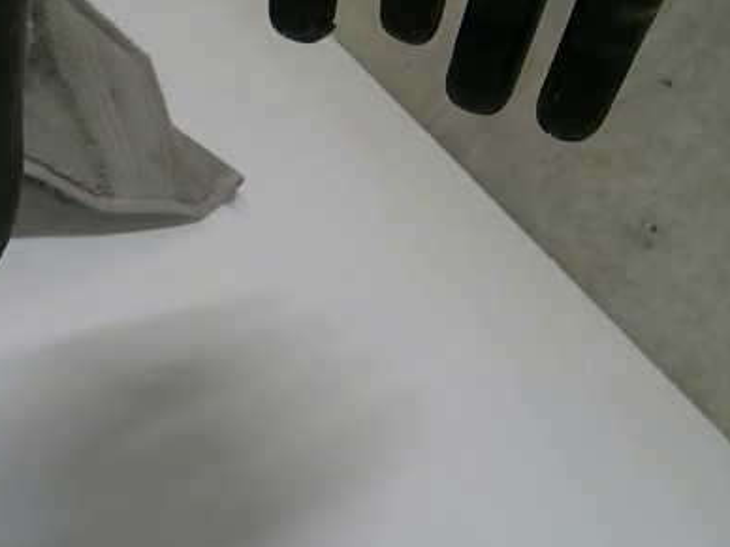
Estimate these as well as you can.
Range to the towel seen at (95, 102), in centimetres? 29.4
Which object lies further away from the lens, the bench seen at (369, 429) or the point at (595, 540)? point at (595, 540)
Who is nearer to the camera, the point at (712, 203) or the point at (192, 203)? point at (192, 203)
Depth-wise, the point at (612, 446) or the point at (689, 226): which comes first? point at (612, 446)
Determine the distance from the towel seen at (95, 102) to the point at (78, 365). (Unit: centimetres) 11.8
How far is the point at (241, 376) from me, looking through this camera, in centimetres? 28.1
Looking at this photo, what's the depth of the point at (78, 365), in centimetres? 23.5
